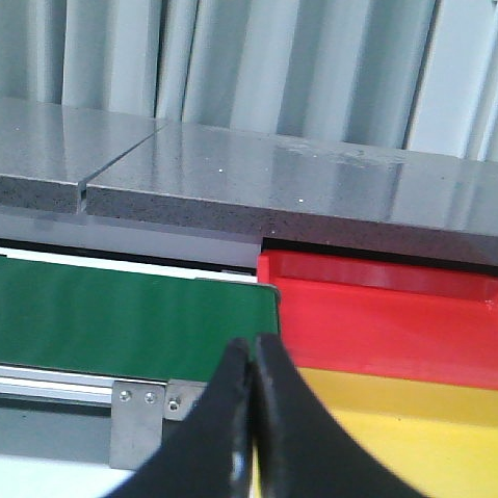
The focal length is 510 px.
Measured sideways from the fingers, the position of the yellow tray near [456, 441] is 15.7 centimeters right.
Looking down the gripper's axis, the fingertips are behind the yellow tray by 22.5 centimeters.
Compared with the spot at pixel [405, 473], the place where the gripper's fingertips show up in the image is higher.
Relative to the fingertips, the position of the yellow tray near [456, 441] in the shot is lower.
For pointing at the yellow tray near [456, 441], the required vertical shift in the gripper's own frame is down.
